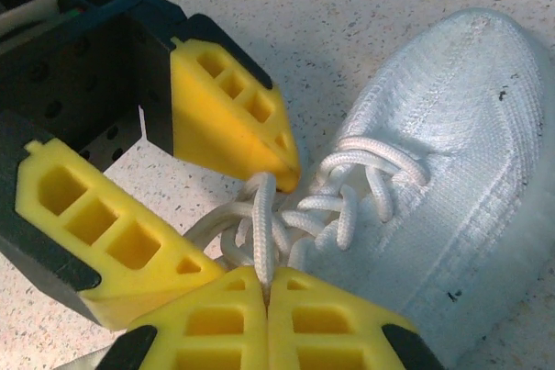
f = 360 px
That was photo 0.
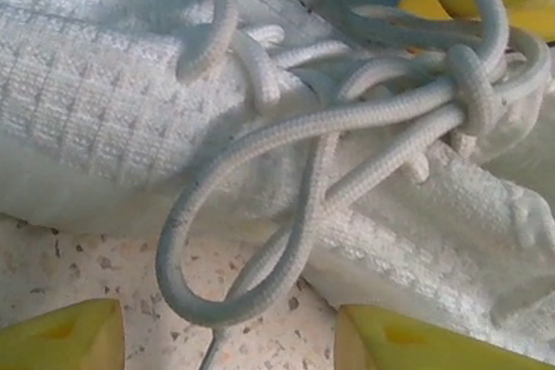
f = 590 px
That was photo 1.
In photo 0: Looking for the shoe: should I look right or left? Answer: right
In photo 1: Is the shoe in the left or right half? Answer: left
